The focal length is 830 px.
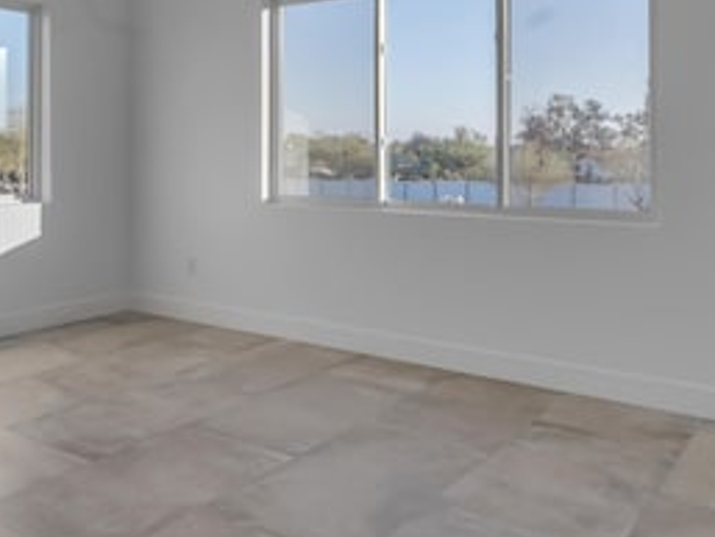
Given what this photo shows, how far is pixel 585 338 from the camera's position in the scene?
4.80 meters

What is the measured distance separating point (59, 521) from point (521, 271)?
294cm

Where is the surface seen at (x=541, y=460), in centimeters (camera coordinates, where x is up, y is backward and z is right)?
(-76, -385, 70)

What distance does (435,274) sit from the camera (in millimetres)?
5176

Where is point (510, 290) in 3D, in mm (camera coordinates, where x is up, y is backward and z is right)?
(-94, -4970, 791)

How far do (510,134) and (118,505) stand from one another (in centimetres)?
305

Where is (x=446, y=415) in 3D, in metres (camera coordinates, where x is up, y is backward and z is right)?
(-0.68, -4.35, 0.38)

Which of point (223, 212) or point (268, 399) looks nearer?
point (268, 399)

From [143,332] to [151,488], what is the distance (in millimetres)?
2602

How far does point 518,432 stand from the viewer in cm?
418

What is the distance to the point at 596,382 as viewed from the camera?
4.79 meters

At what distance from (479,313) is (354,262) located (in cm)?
82

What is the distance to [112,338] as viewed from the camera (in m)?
5.47

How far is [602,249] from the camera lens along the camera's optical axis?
15.4 ft

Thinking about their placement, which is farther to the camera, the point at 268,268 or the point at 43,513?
the point at 268,268

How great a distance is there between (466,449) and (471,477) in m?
0.30

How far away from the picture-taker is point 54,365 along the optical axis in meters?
4.72

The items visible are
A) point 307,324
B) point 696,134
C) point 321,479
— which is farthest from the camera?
point 307,324

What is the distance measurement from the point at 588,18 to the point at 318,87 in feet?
5.67

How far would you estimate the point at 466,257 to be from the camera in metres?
5.08

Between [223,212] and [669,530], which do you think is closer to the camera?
[669,530]

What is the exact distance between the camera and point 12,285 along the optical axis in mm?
5380

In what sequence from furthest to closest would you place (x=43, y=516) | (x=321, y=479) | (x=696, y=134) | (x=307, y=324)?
(x=307, y=324)
(x=696, y=134)
(x=321, y=479)
(x=43, y=516)
